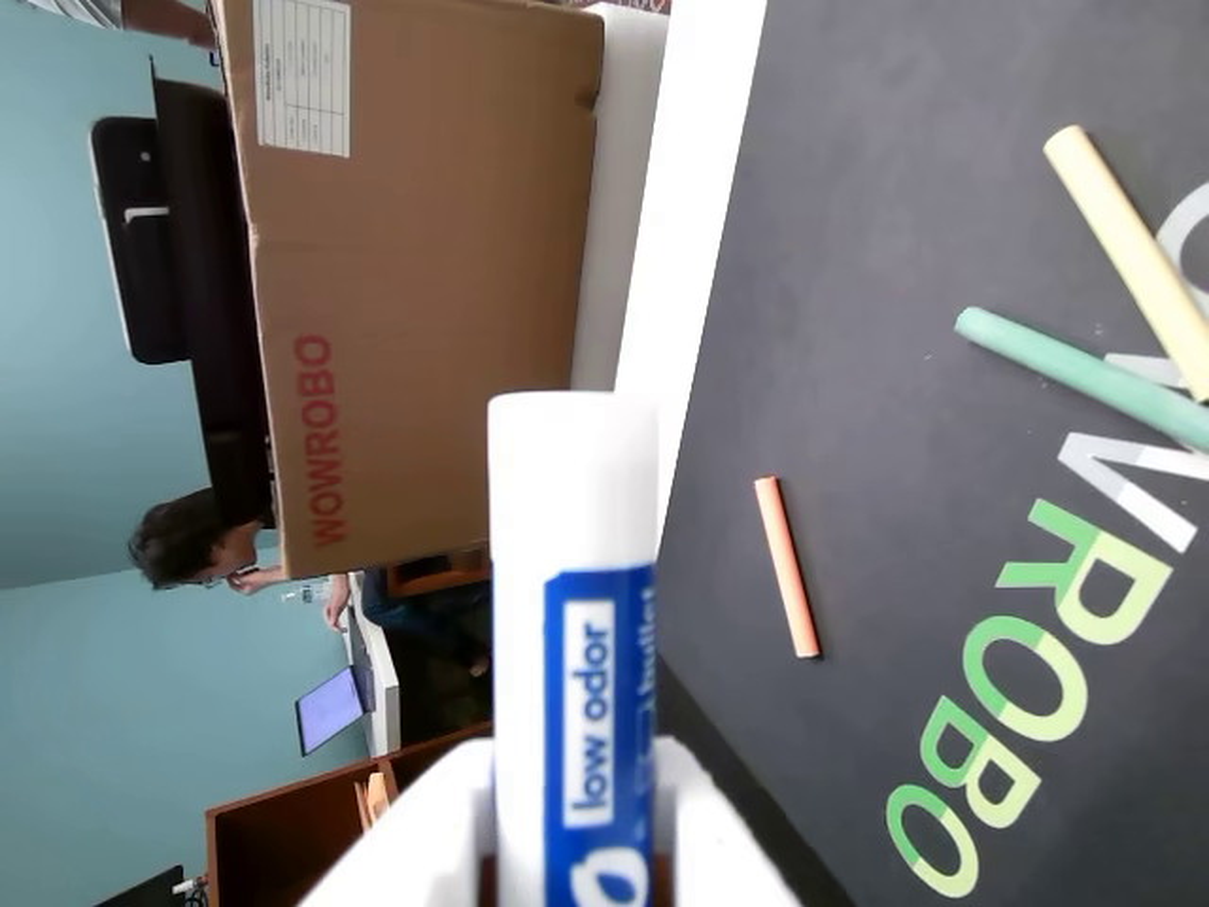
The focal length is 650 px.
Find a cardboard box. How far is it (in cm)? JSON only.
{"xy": [418, 248], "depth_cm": 44.1}
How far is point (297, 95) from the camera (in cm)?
37.5
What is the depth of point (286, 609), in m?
2.835
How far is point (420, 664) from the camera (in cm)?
206.9
